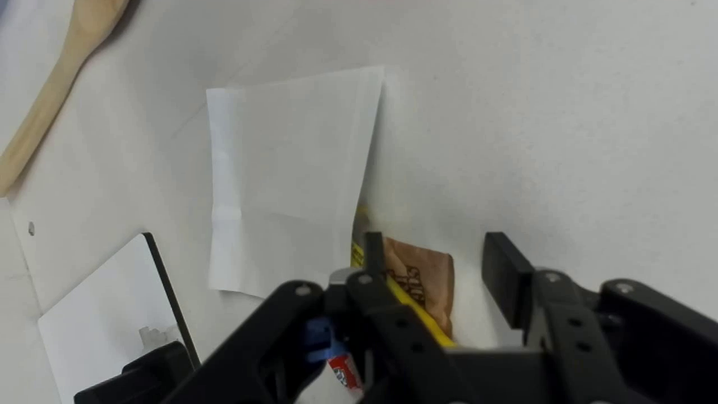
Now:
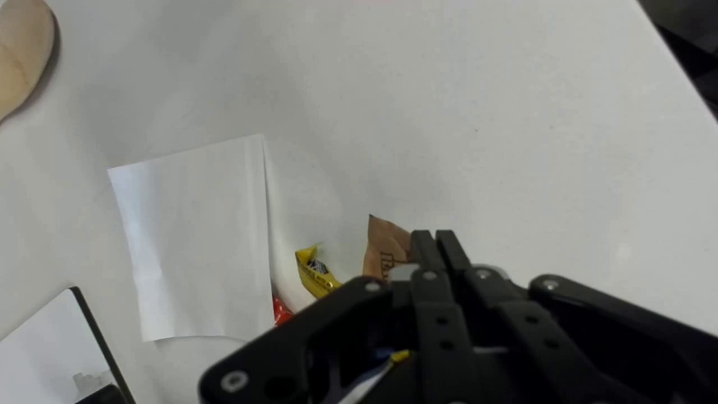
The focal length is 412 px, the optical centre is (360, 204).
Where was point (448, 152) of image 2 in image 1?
[651, 41]
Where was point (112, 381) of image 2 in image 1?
[178, 338]
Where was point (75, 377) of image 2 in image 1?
[141, 331]
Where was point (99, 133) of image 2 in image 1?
[185, 59]
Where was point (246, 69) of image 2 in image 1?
out of view
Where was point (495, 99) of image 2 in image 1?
out of view
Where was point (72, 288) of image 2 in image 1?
[145, 234]
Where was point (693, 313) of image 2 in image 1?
out of view
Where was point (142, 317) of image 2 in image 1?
[215, 266]
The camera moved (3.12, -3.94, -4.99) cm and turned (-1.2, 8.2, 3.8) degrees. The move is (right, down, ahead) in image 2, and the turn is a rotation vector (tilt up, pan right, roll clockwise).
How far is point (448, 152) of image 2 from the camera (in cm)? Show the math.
Match in image 1: (651, 41)
Lens distortion: small
Without the rotation = (651, 41) rotated by (1.2, -8.2, -3.8) degrees = (562, 29)
Disparity in y = 29 - 152 = -123 px
Pixels from centre = 29 - 204 = -175 px
Depth = (focal length × move down - pixels from centre × move ahead) / disparity = (412 × (-3.94) - (-175) × (-4.99)) / (-123) = (-1623.28 - 873.25) / (-123) = -2496.53 / (-123) = 20.3 cm
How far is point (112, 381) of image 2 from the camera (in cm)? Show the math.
Match in image 1: (178, 338)
Lens distortion: small
Without the rotation = (178, 338) rotated by (1.2, -8.2, -3.8) degrees = (114, 353)
Disparity in y = 353 - 381 = -28 px
Pixels from centre = 353 - 204 = 149 px
Depth = (focal length × move down - pixels from centre × move ahead) / disparity = (412 × (-3.94) - 149 × (-4.99)) / (-28) = (-1623.28 - (-743.51)) / (-28) = -879.77 / (-28) = 31.4 cm
